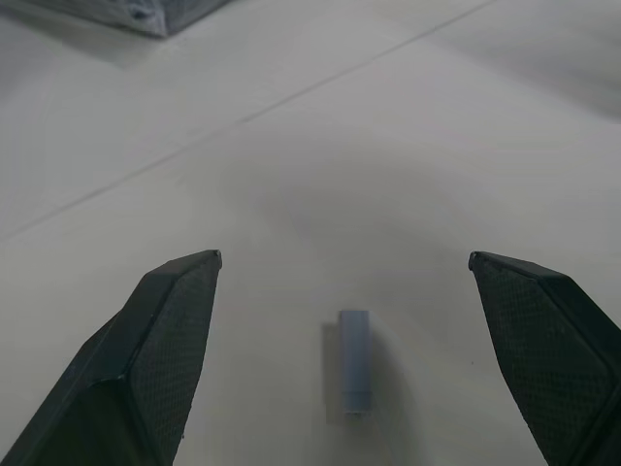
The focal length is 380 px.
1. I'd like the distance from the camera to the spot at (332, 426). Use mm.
114 millimeters
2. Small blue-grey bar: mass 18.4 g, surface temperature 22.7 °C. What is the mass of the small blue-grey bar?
18.4 g
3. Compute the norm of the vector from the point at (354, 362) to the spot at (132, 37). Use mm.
314 millimeters
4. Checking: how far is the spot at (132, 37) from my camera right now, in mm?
305 millimeters
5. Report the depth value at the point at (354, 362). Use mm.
120 millimeters
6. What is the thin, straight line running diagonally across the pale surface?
A seam or joint in the surface
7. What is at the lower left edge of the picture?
It is one of your own gripper's dark fingers.
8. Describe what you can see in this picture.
Your two dark gripper fingers are open over a pale surface with a small blue-grey bar standing or lying between them, and part of a grey object shows at the top left.
